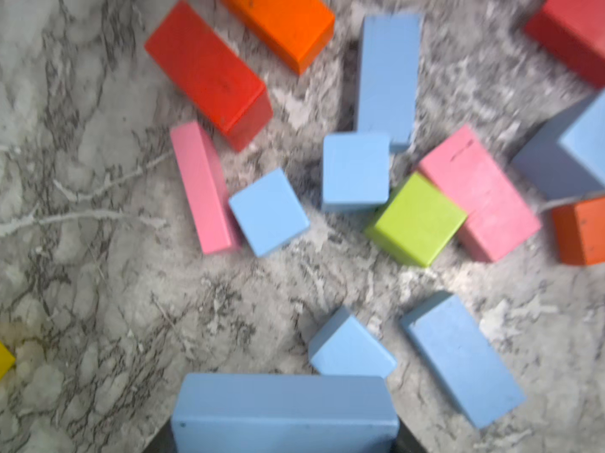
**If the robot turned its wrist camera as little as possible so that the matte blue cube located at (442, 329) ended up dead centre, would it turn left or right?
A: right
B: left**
A: right

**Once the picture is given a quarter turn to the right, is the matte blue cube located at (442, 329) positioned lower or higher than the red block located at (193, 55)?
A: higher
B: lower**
B: lower

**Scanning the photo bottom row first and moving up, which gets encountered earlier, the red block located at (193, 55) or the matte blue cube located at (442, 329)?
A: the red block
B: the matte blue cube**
B: the matte blue cube

